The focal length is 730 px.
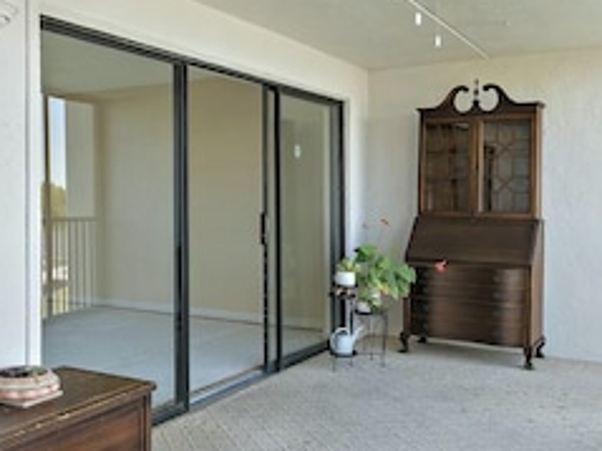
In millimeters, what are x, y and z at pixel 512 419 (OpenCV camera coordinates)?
(1115, 1058, 4224)

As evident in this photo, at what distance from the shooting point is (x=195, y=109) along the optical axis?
14.1 ft

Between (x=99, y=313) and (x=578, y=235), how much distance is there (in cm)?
374

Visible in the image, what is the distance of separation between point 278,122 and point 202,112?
846 mm

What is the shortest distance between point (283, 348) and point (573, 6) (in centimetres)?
286

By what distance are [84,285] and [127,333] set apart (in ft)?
1.41

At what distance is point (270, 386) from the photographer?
480 centimetres

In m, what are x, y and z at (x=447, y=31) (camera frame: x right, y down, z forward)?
(0.92, -1.28, 5.02)

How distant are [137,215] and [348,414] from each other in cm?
165

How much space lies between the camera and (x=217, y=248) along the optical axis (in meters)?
4.79

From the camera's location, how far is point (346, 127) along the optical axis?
6.06 m

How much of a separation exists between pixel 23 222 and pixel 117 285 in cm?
99

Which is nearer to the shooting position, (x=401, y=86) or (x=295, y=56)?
(x=295, y=56)

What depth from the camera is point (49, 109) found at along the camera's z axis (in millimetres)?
3211

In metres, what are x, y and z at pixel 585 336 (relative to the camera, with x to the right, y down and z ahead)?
(2.05, 0.82, 5.83)

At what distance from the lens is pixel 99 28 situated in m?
3.36

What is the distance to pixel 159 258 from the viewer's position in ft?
13.2

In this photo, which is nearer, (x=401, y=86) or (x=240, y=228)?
(x=240, y=228)

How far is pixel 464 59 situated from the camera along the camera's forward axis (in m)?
6.01

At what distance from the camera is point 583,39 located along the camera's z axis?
211 inches
